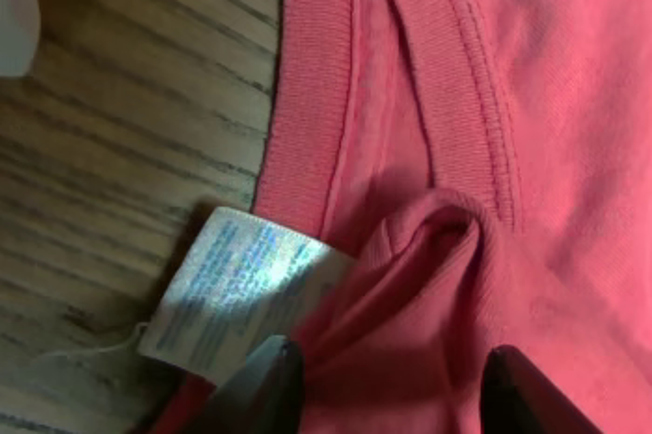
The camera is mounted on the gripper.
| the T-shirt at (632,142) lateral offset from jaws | 6 cm right |
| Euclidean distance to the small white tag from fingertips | 4 cm |
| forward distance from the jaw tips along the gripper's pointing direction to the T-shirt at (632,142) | 6 cm |
